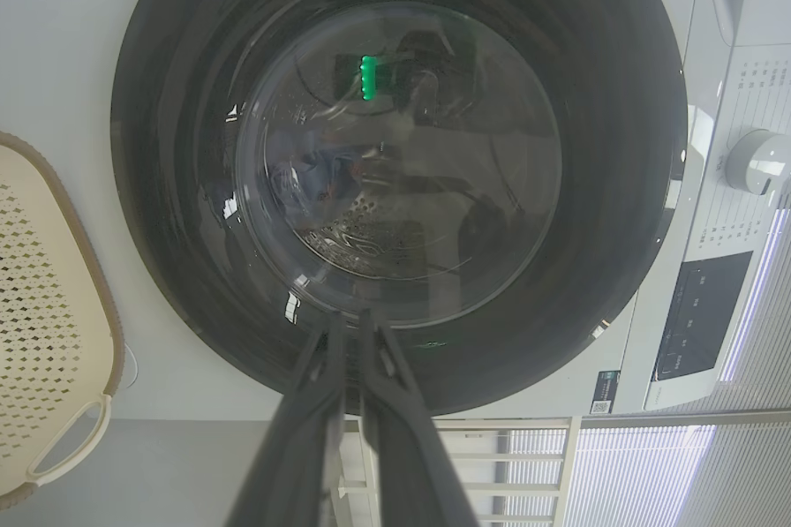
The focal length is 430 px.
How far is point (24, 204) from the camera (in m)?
0.445
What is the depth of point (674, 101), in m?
0.333
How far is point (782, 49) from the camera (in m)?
0.381
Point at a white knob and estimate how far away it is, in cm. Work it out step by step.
Position in the image: (760, 161)
Edge pixels: (746, 191), (766, 130)
Size in the image = √((766 - 746)² + (191 - 130)²) = 64 px
True size ≈ 6.0 cm
Distance = focal length × true size / size in the image = 430 × 6.0 / 64 = 40.3 cm
